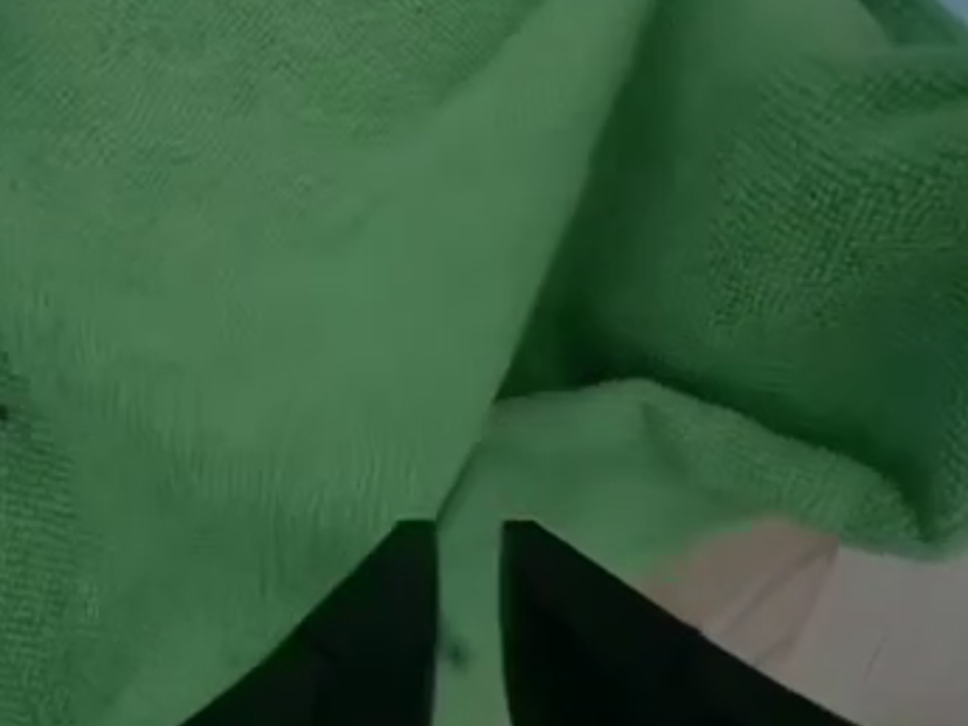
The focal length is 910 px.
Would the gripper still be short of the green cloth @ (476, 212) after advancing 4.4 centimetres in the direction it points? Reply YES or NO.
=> YES
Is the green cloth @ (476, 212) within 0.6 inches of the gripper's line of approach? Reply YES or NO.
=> NO
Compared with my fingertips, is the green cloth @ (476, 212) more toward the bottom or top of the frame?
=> top
